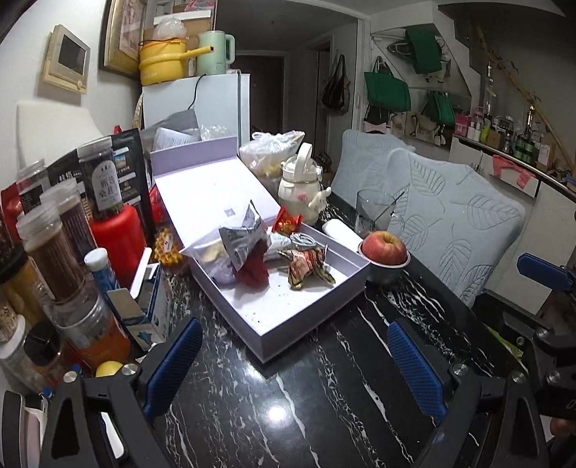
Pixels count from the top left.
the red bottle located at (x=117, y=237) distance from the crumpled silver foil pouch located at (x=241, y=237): 19.1 cm
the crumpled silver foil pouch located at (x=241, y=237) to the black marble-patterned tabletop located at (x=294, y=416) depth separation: 14.0 cm
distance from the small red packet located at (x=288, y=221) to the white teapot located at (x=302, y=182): 11.0 cm
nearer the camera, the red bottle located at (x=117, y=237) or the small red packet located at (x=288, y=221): The red bottle
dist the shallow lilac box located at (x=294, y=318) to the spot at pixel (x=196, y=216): 27.6 cm
